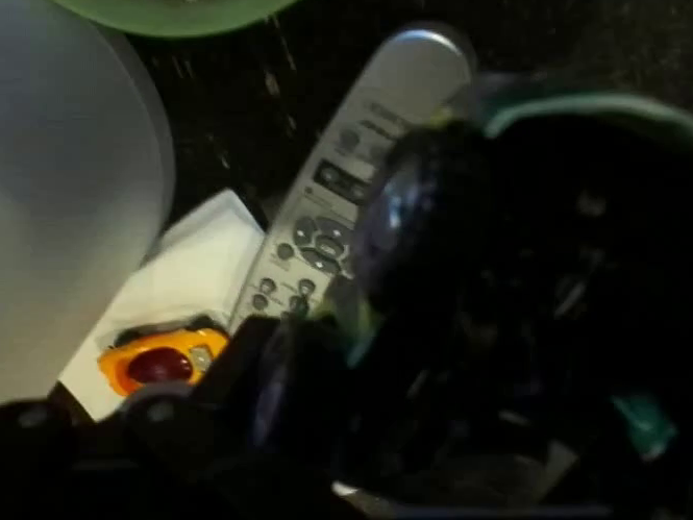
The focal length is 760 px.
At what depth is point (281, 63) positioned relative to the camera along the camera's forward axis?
283 millimetres

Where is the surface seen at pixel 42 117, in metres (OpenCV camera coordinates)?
(-0.101, -0.047, 0.243)

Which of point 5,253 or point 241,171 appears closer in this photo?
point 5,253

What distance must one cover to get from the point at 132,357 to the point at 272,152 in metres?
0.130

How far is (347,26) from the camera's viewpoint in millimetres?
270

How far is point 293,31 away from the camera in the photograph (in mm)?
276

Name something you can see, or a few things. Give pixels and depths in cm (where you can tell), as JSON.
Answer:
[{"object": "dark toy car", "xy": [420, 211]}, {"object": "small orange toy car", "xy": [159, 364], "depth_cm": 35.8}]

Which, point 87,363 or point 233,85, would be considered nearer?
point 233,85

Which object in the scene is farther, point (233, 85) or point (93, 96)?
point (233, 85)

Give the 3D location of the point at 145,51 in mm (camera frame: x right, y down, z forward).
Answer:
(-80, -83, 296)

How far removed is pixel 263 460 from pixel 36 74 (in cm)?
19.4

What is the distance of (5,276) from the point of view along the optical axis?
0.748ft

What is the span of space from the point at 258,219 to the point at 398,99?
8.8cm

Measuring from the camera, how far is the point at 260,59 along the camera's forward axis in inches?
11.20

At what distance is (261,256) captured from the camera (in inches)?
12.29

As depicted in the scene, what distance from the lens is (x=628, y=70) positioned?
25.7 centimetres

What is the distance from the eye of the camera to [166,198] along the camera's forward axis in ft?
1.056

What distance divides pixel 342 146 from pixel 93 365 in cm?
19.4
